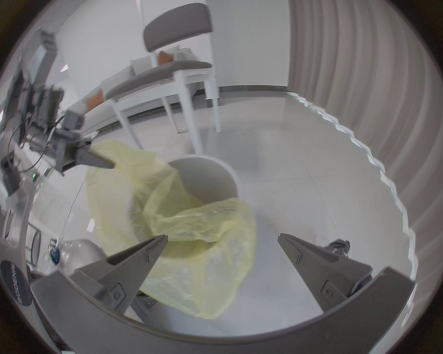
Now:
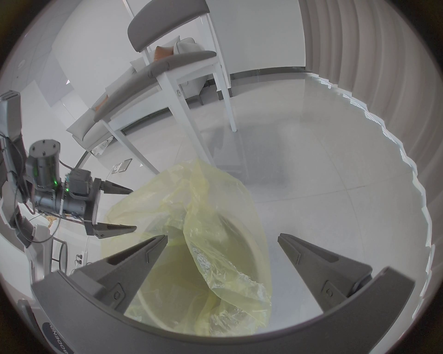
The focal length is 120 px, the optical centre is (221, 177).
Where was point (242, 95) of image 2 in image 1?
[227, 106]
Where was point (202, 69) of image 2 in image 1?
[198, 76]
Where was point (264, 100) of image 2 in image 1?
[246, 111]
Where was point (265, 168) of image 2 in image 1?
[242, 159]
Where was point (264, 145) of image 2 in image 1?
[243, 143]
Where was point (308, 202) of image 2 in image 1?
[277, 184]
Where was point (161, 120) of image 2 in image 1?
[155, 118]
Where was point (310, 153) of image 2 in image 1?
[281, 150]
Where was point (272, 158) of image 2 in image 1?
[248, 152]
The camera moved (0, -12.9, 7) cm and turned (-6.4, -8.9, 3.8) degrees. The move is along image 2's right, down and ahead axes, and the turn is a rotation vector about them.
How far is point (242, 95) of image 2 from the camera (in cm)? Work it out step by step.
Same point in image 1: (227, 106)
Lens distortion: too large to triangulate
Depth ≈ 100.2 cm
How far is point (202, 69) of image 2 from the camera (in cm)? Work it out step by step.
Same point in image 1: (198, 76)
Lens distortion: too large to triangulate
Depth ≈ 41.0 cm
